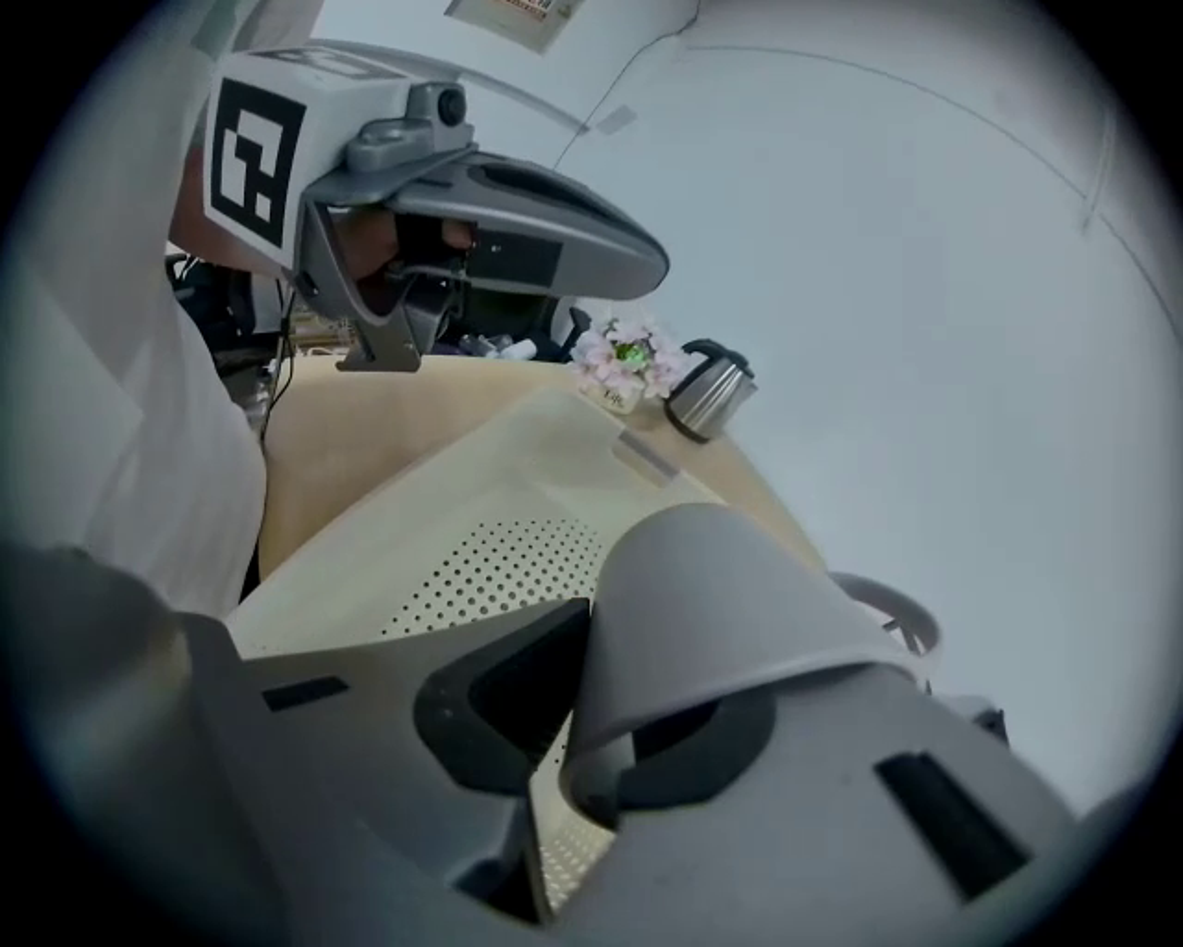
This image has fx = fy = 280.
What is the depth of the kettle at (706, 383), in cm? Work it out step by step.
Real span ≈ 21.0 cm
Endpoints: (673, 424), (732, 352)
Span in pixels = √((732 - 673)² + (424 - 352)²) = 93 px
Depth = focal length × real span / span in pixels = 280 × 21.0 / 93 = 63.2 cm
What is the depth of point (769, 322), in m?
0.65
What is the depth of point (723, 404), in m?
0.60
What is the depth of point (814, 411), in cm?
60.9
